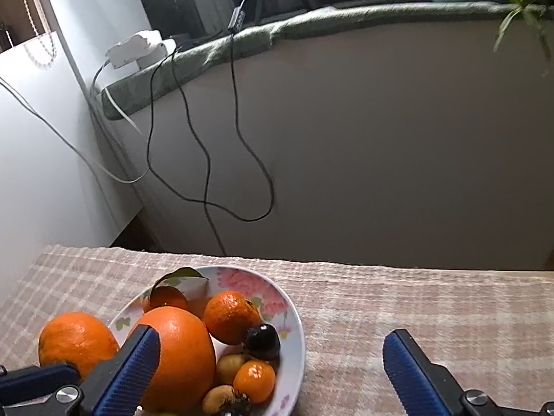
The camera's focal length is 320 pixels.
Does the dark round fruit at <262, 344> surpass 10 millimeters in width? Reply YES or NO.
YES
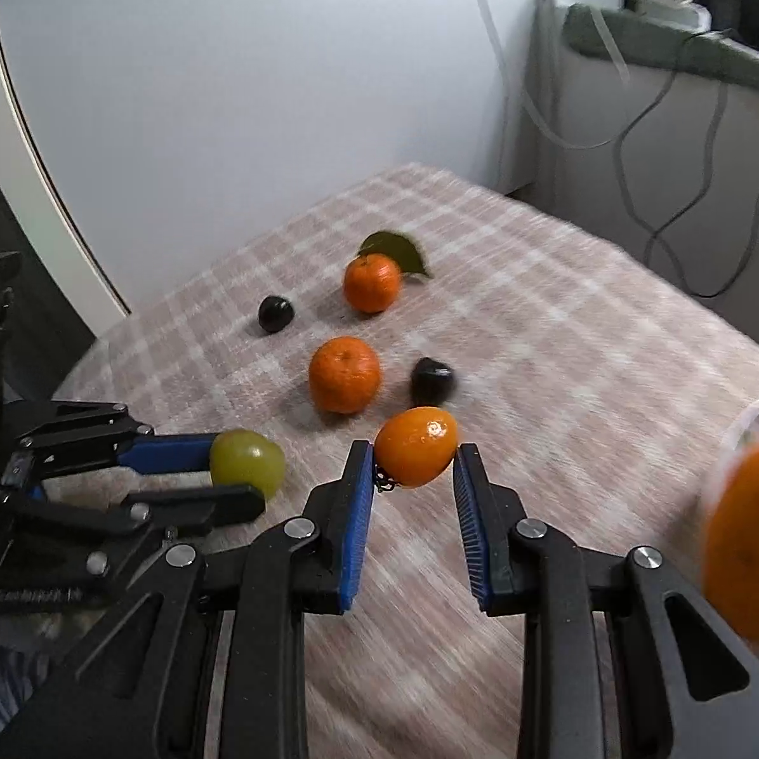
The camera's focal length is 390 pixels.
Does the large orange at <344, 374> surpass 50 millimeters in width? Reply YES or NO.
NO
